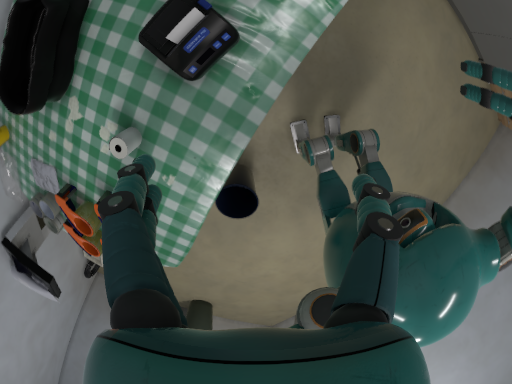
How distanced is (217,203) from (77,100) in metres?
0.853

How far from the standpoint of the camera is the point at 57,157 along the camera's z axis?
0.358m

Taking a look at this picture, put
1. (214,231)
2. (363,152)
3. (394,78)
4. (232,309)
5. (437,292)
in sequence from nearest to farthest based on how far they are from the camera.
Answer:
1. (437,292)
2. (363,152)
3. (394,78)
4. (214,231)
5. (232,309)

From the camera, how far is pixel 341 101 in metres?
1.007

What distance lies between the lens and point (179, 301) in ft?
8.085

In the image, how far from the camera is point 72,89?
0.882 feet

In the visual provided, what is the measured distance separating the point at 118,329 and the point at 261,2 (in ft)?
1.262

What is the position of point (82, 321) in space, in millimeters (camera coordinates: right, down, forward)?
(-2240, 1672, 1518)

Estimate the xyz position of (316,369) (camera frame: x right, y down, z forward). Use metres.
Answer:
(0.010, 0.028, 0.022)

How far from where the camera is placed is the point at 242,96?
319 mm

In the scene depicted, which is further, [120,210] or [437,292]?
[437,292]

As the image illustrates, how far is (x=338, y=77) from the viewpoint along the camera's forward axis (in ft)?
3.039

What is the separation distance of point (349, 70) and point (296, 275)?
192.8cm

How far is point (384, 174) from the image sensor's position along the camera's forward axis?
647mm

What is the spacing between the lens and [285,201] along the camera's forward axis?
1.418 metres

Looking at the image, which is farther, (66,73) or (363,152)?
(363,152)

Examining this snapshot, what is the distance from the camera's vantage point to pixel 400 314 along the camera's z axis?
222mm

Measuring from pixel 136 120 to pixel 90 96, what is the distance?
133 millimetres

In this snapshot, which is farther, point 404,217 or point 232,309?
point 232,309

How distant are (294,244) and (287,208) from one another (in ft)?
1.404

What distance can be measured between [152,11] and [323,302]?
0.566 metres

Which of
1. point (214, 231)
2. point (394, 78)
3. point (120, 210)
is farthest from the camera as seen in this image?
point (214, 231)

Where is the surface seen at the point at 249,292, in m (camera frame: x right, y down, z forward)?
(-0.078, 1.210, 2.223)
